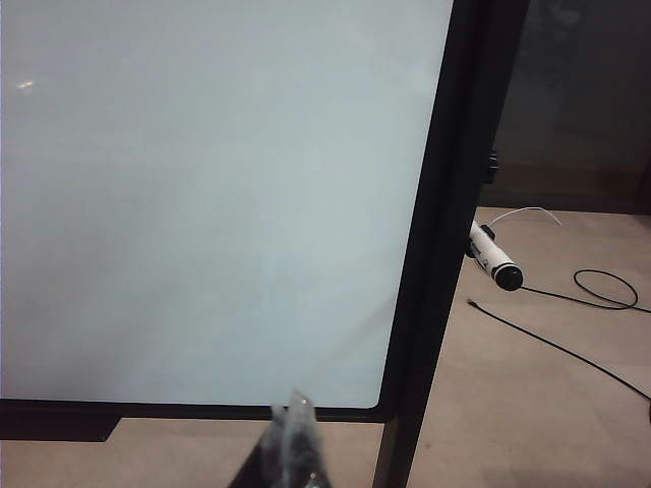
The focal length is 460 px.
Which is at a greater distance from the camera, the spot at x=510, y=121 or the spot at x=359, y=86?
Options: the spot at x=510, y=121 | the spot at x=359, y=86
the spot at x=510, y=121
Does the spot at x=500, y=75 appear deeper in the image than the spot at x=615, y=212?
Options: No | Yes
No
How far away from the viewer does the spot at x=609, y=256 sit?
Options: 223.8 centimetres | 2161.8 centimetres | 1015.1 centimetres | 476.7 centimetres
223.8 centimetres
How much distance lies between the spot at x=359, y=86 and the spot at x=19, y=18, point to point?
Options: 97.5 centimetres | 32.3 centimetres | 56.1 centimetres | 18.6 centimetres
18.6 centimetres
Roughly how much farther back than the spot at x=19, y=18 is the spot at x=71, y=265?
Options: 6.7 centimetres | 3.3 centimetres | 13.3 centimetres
6.7 centimetres
